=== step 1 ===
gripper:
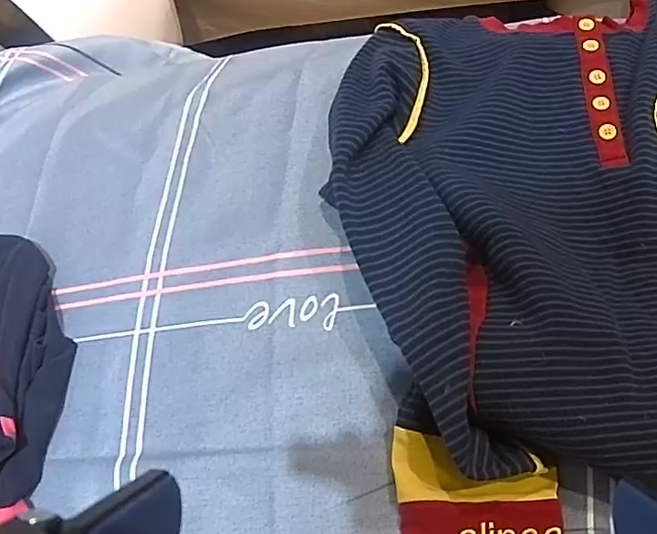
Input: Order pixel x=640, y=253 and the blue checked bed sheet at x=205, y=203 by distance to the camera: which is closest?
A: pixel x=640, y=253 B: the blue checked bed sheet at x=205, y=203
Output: A
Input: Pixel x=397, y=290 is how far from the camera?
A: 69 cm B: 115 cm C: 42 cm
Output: C
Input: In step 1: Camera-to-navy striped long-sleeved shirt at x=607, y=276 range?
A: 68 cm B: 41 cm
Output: B
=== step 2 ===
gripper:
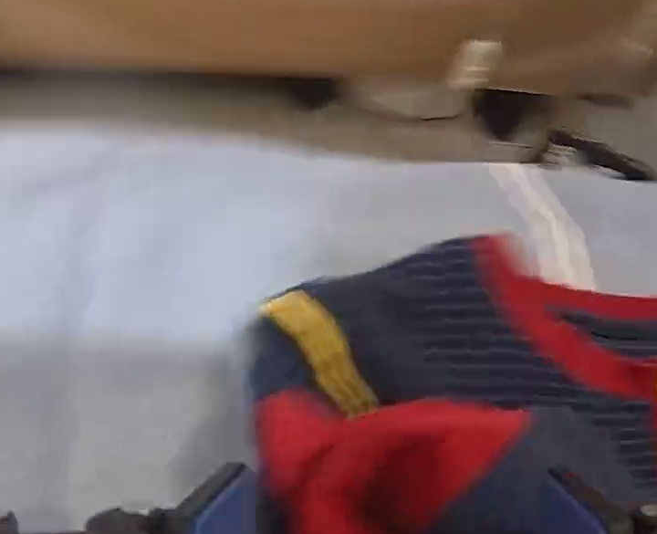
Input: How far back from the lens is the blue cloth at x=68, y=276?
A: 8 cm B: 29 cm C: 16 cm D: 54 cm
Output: B
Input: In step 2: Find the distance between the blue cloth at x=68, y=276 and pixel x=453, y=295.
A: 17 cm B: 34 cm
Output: A
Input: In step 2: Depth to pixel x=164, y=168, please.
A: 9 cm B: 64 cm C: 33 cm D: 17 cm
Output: C
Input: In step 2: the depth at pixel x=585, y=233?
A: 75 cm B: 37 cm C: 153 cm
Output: B
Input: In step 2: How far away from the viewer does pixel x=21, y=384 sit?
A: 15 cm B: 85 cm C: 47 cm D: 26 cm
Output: D
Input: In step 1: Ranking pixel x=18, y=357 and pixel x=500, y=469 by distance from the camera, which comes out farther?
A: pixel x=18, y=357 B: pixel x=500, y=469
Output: A
